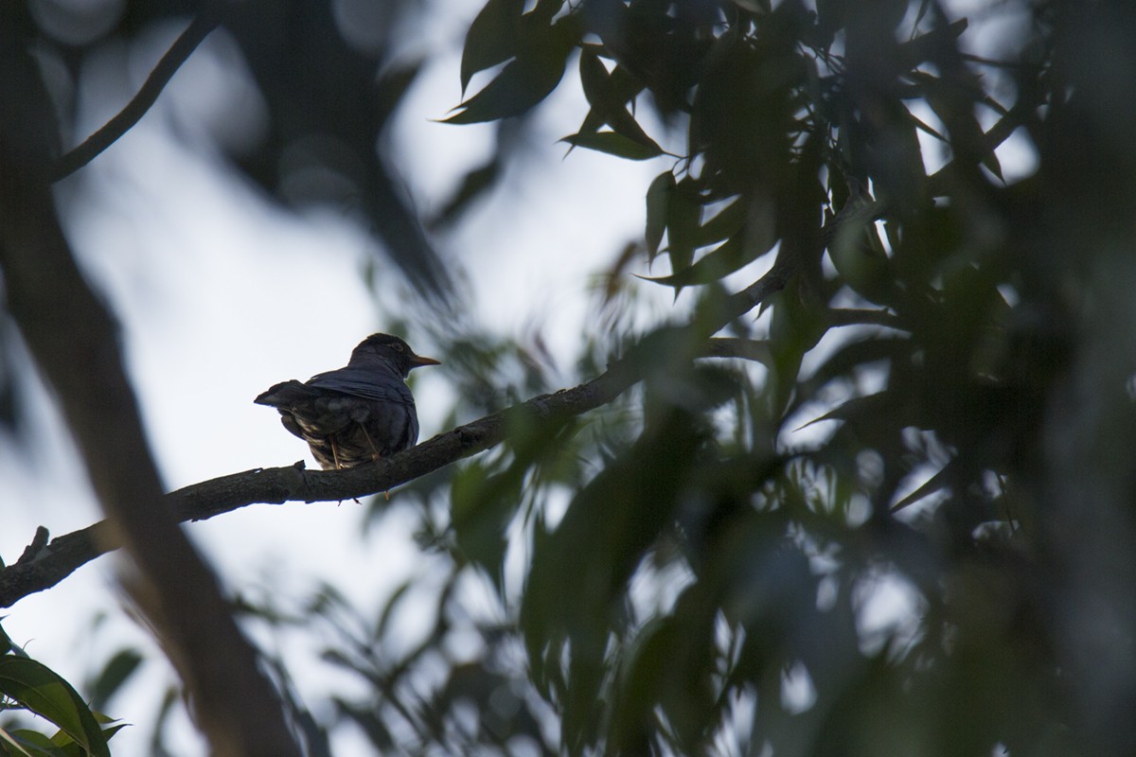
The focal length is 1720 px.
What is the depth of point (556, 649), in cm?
147.2
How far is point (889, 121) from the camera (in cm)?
148.4
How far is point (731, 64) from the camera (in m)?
1.606
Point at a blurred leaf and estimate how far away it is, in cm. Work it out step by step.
Position in the image: (683, 225)
Edge pixels: (676, 288), (687, 176)
Span in the image = sqrt((687 - 676)**2 + (288 - 176)**2) = 113 px
Actual span ~ 12.2 cm
Depth = focal length * actual span / span in the image = 1720 * 12.2 / 113 = 185.7 cm
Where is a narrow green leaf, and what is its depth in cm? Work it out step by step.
Position in the image: (721, 259)
Edge pixels: (647, 280), (773, 237)
Span in the image = sqrt((773 - 647)**2 + (280 - 237)**2) = 133 px
Actual span ~ 13.8 cm
Depth = focal length * actual span / span in the image = 1720 * 13.8 / 133 = 178.5 cm
